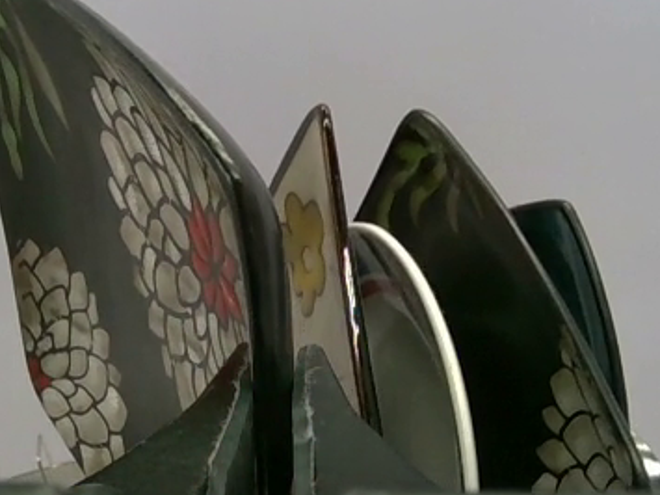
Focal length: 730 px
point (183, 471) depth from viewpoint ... 0.08 m
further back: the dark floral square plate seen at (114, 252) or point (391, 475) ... the dark floral square plate seen at (114, 252)
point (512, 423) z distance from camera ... 0.29 m
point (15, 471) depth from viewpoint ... 0.51 m
